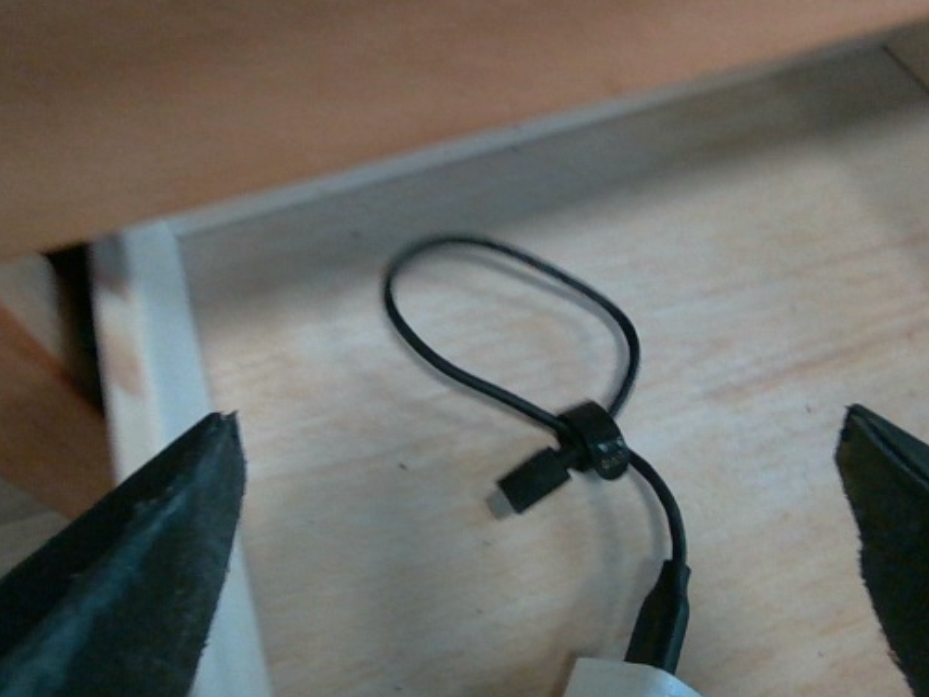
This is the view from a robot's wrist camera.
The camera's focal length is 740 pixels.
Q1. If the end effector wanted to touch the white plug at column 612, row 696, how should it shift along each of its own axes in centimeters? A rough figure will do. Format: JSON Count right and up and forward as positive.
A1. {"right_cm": 3, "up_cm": -11, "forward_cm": 3}

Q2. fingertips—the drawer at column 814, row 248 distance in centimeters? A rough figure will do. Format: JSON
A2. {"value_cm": 24}

